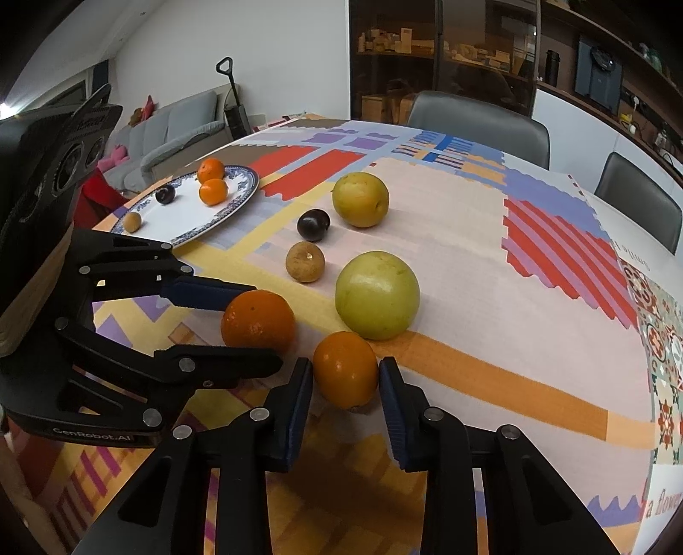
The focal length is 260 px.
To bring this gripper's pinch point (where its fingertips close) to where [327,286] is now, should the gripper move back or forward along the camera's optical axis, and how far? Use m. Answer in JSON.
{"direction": "forward", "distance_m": 0.052}

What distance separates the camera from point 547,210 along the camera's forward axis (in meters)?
0.272

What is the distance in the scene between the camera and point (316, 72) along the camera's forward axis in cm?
123.2

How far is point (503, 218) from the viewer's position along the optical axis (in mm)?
248

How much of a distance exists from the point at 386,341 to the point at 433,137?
50.7 cm

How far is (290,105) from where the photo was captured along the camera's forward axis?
1.481 meters

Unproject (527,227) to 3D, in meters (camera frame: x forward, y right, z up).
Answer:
(0.237, 0.205, 0.075)

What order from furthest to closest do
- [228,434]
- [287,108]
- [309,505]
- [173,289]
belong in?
[287,108] → [173,289] → [309,505] → [228,434]

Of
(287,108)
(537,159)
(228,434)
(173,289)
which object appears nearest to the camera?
(228,434)

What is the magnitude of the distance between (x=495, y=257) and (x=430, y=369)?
12.8 cm

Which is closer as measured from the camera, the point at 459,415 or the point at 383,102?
the point at 459,415

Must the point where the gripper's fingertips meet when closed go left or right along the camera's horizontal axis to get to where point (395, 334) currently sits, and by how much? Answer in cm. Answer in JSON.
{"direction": "right", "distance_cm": 2.5}

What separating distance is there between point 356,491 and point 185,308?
0.543ft

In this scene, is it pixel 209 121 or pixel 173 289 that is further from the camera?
pixel 209 121

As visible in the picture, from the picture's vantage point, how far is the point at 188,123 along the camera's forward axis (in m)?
1.633

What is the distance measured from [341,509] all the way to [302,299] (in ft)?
0.425

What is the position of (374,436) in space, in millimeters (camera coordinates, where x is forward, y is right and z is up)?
(116, 14, -70)

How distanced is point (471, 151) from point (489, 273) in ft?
1.227

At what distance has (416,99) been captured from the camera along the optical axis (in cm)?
51.0

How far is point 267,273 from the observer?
191 mm

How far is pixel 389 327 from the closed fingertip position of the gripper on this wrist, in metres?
0.029

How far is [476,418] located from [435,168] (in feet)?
1.097

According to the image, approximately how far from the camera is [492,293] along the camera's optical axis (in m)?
0.175

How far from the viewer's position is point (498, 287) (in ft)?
0.588

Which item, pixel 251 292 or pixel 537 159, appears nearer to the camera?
pixel 251 292

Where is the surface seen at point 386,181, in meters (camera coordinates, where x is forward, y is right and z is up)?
(0.296, 0.049, 0.137)

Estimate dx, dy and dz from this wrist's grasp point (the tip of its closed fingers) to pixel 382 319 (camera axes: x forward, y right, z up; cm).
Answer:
(0.2, 1.7, 2.4)
